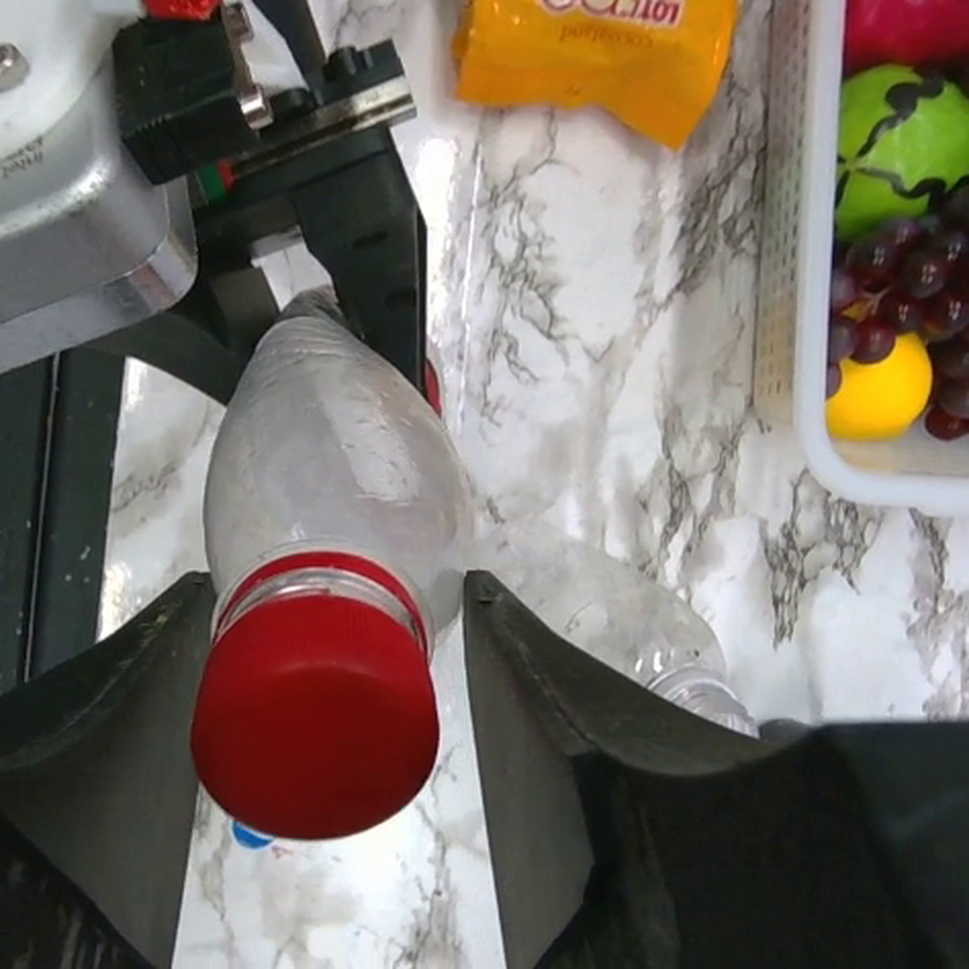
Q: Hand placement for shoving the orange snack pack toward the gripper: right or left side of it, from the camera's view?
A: right
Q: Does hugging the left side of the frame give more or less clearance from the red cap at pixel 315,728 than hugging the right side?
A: less
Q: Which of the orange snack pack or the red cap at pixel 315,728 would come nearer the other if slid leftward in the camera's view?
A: the orange snack pack
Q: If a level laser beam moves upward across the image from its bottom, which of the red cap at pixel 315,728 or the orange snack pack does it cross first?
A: the red cap
